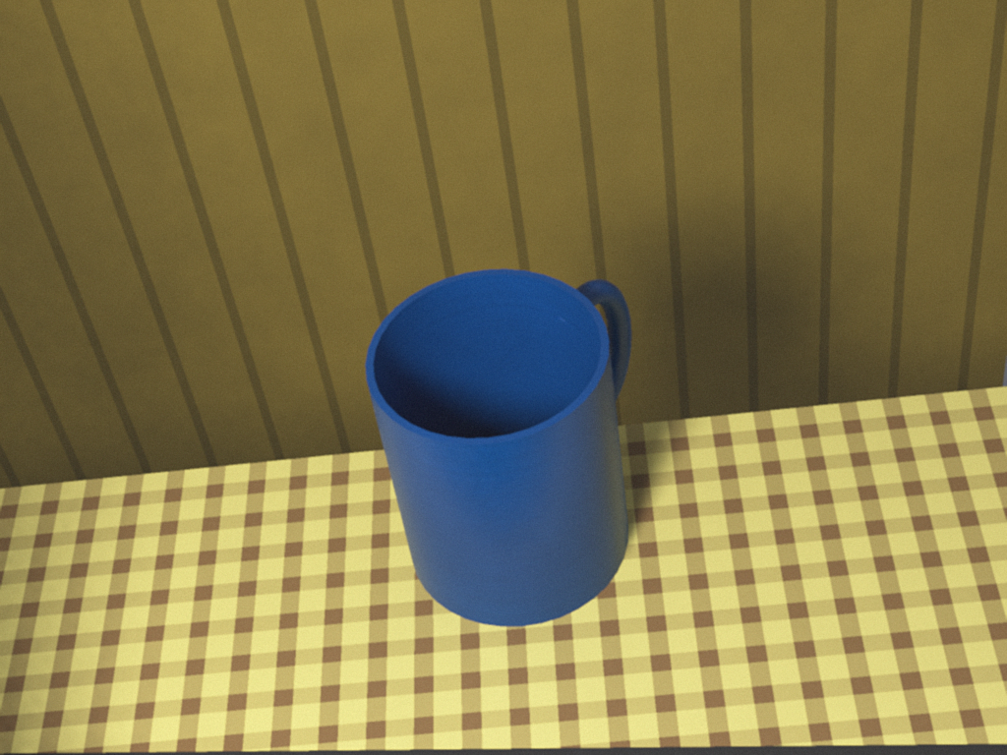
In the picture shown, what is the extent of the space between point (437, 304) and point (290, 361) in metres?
0.52

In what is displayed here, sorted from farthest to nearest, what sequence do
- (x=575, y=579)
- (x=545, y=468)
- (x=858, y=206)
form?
(x=858, y=206) > (x=575, y=579) > (x=545, y=468)

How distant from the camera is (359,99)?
103.0 centimetres

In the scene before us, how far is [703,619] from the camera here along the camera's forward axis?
0.69 metres

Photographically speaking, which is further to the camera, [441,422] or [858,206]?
[858,206]

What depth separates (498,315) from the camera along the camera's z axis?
694 mm

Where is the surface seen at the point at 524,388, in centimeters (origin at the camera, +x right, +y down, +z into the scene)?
(0.9, 0.5, 72.4)

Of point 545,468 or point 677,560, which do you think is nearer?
point 545,468

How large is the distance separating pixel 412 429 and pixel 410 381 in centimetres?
7.0

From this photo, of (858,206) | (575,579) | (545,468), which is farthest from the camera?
(858,206)

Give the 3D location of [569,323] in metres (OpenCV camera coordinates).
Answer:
(0.026, -0.021, 0.680)

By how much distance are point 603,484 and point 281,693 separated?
0.500ft

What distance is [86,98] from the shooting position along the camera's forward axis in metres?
1.02

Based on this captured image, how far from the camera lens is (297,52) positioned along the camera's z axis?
3.297 feet

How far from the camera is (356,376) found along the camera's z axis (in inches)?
47.16

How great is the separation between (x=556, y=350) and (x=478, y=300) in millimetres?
38

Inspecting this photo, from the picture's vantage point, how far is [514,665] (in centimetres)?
68.4

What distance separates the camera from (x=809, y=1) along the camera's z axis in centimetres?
99.1

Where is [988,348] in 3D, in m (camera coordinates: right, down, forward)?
(0.333, -0.020, 1.197)

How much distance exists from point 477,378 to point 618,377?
0.198 ft

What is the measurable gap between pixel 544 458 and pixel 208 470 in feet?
0.68

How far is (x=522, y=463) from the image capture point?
2.058 ft

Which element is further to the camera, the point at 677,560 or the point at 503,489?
the point at 677,560
